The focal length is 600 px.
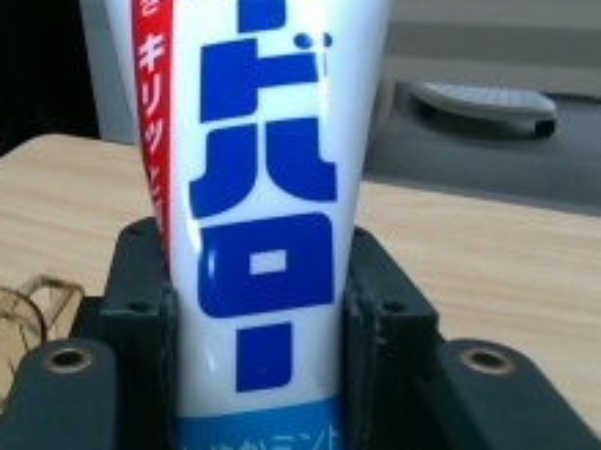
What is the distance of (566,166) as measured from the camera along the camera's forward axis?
1.582m

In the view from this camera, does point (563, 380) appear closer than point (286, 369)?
No

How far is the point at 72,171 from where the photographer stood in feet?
1.631

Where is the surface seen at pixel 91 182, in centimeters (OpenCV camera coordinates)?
(-17.5, -3.6, 48.1)

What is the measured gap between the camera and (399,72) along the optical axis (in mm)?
1341

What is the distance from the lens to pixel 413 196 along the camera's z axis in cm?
45.6

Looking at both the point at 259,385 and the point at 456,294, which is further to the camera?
the point at 456,294

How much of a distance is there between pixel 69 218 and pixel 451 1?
102.2 cm

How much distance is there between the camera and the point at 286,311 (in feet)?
0.270

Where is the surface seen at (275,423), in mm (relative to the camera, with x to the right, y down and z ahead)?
(-3, 27, 81)

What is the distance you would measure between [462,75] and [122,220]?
103.5cm

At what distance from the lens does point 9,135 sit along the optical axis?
1336 mm

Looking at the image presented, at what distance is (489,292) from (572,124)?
1556 millimetres

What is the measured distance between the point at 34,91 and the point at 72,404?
1.428 metres

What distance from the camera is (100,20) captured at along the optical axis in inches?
53.18

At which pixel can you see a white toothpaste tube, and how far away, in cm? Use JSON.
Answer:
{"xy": [253, 174], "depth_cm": 8.3}

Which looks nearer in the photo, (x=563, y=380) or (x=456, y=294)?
(x=563, y=380)

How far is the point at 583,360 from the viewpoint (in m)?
0.324
